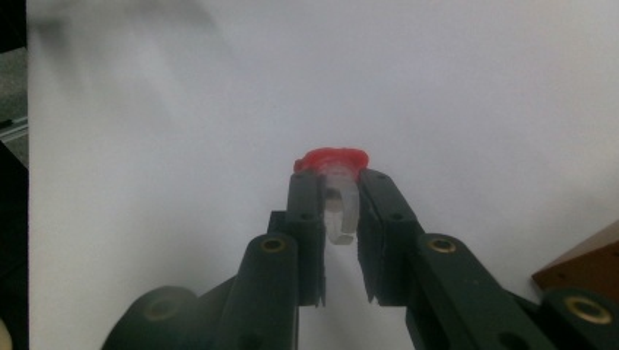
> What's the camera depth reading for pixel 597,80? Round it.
19cm.
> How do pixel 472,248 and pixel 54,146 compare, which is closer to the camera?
Pixel 472,248.
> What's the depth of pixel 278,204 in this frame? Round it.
16cm.
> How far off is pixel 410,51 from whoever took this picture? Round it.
21cm.
